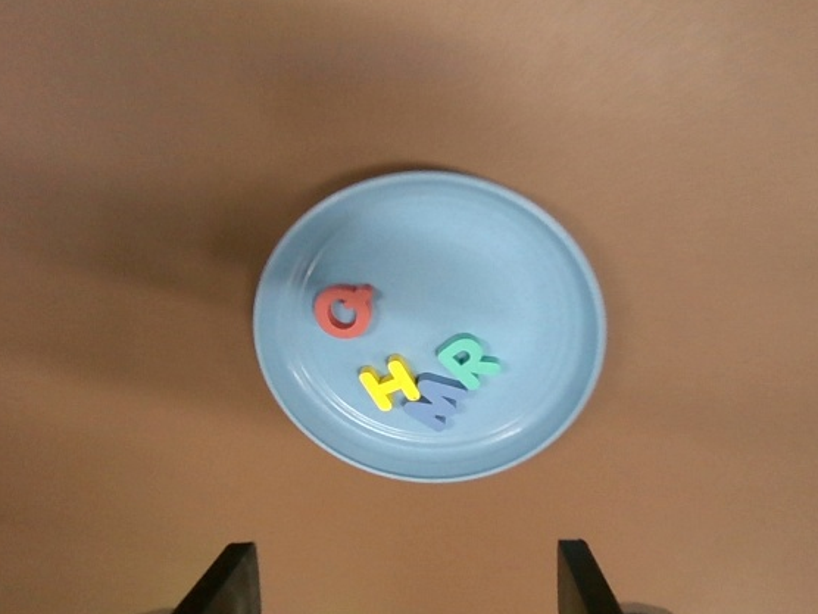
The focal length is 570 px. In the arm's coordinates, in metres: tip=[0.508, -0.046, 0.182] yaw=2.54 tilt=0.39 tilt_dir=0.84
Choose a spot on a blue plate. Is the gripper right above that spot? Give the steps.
Blue plate: at (458, 255)
Spot straight below the gripper: (439, 293)
Gap right in the image: about 0.011 m
Gap up in the image: about 0.023 m
Image right, in the arm's axes = (cos(yaw), sin(yaw)) = (cos(2.54), sin(2.54)) = (-0.824, 0.566)
Image up, in the arm's axes = (-sin(yaw), cos(yaw)) = (-0.566, -0.824)
Move = gap right * image right + gap up * image up = 0.011 * (-0.824, 0.566) + 0.023 * (-0.566, -0.824) = (-0.022, -0.013) m
New position = tip + move = (0.508, -0.046) + (-0.022, -0.013) = (0.486, -0.059) m
Distance to move = sqrt((-0.022)^2 + (-0.013)^2) = 0.026 m
Lined up (within 0.02 m)? 0.026 >= 0.02, so no
